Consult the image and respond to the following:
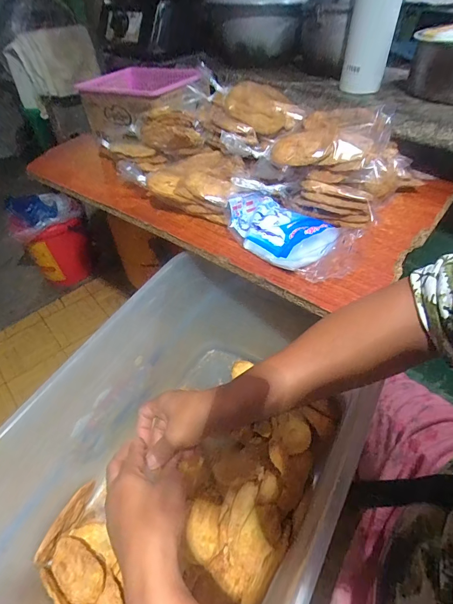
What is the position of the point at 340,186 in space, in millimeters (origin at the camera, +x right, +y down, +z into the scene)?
(161, -163, 488)

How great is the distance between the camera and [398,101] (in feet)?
1.84

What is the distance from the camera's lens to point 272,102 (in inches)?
22.02

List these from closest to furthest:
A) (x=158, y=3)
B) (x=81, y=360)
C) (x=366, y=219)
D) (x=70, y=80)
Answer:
(x=81, y=360) < (x=366, y=219) < (x=158, y=3) < (x=70, y=80)

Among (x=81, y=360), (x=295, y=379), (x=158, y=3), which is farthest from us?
(x=158, y=3)

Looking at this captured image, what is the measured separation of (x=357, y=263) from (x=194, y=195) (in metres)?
0.25

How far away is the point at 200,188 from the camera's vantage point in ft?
1.67

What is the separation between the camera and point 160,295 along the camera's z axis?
51.3 cm

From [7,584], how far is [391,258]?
59.1 centimetres

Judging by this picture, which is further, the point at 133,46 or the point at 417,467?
the point at 133,46

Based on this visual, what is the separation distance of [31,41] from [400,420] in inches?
52.23

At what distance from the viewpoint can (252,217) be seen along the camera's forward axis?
50.2cm

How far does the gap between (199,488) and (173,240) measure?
376 millimetres

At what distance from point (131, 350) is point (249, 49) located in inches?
27.20

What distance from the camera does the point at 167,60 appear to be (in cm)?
93.6

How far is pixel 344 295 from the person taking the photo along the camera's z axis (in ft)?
1.35

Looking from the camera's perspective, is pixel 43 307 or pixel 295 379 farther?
pixel 43 307

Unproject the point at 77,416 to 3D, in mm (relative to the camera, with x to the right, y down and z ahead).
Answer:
(-194, 149, 449)

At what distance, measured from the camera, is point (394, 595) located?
30.7 cm

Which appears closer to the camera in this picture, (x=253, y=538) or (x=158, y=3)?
(x=253, y=538)

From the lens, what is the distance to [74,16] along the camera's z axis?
1291 mm

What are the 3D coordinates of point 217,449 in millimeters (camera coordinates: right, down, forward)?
(-14, 231, 540)

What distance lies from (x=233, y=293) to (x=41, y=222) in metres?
1.13
